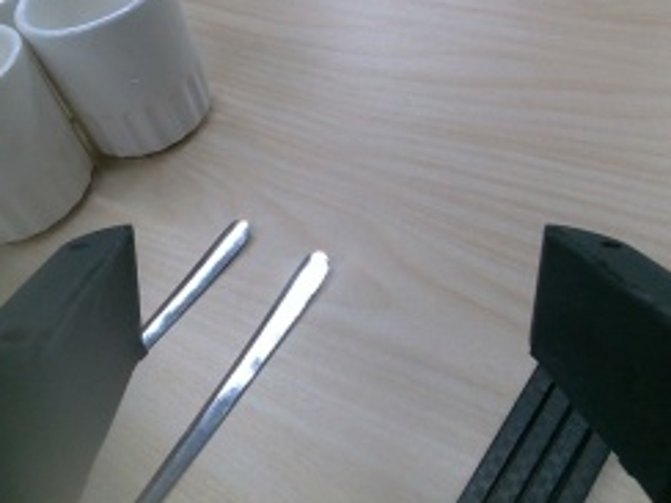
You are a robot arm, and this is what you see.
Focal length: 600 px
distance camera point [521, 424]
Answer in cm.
Around 16.5 centimeters.
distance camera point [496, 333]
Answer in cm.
Around 18.5 centimeters.
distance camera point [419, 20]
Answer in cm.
Around 29.1 centimeters.
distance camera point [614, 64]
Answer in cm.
Around 25.0 centimeters.
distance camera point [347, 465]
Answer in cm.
Around 16.7 centimeters.
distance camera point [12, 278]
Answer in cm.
Around 22.7 centimeters.
